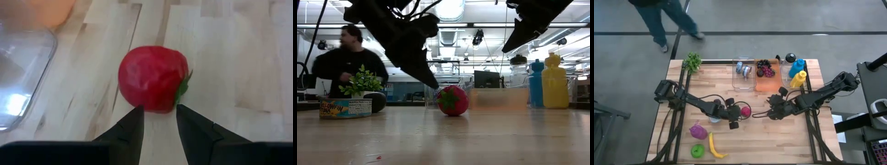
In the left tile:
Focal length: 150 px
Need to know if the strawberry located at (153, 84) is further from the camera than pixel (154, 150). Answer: no
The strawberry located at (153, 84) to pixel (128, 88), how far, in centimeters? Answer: around 2.4 centimeters
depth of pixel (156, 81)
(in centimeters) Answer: around 11.5 centimeters
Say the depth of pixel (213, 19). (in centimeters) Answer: around 20.2 centimeters
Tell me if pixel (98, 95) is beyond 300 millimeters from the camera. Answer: no
